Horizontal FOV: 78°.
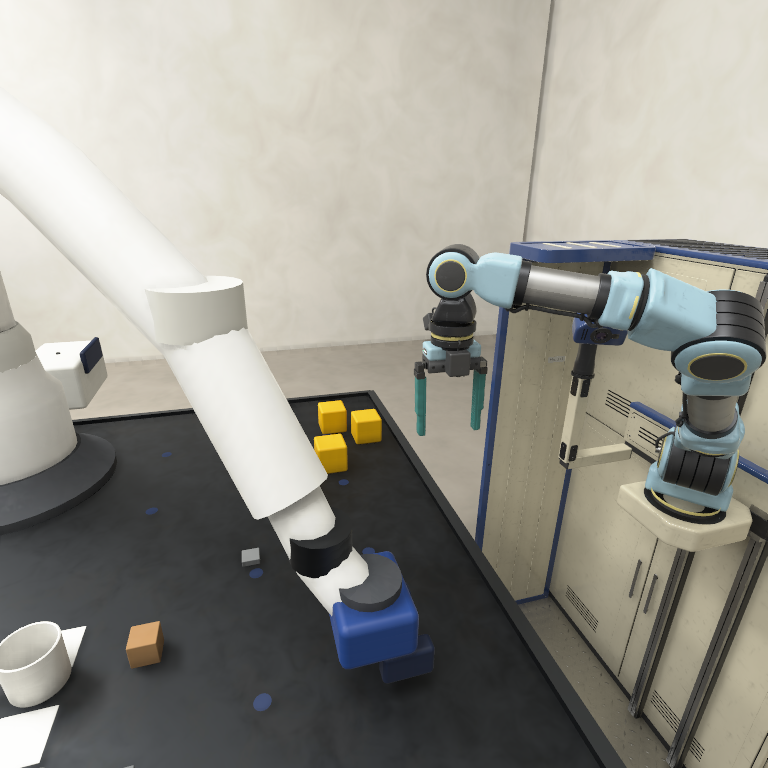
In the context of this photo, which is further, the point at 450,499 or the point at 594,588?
the point at 450,499

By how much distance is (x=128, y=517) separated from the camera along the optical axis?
4.080 ft

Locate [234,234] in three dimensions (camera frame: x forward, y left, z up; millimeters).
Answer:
(4464, 1406, 1406)

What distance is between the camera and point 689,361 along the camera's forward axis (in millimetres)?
621

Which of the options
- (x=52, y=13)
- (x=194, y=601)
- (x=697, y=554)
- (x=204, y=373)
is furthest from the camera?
(x=52, y=13)

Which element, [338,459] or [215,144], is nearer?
[338,459]

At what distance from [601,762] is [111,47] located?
504.4 centimetres

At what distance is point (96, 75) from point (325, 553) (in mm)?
4606

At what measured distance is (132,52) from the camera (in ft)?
12.374

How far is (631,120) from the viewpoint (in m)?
3.760

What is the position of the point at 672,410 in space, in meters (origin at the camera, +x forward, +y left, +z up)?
(1.174, -0.714, -0.066)

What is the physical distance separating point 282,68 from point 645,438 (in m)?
4.338

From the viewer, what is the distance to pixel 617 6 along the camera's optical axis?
12.425ft

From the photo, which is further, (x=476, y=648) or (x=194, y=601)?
(x=194, y=601)

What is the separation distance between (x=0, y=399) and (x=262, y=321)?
3721 millimetres

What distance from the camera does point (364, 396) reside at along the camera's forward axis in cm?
198.5

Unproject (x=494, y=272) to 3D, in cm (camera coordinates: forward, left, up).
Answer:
(62.9, -14.6, 14.8)

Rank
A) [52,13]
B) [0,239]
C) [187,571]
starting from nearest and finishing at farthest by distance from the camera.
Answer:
1. [187,571]
2. [52,13]
3. [0,239]

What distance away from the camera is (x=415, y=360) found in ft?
15.573

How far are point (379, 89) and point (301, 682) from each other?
4768 mm

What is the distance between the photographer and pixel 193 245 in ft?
14.445

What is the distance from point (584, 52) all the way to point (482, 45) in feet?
3.016

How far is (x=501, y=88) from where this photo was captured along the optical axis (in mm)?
4636
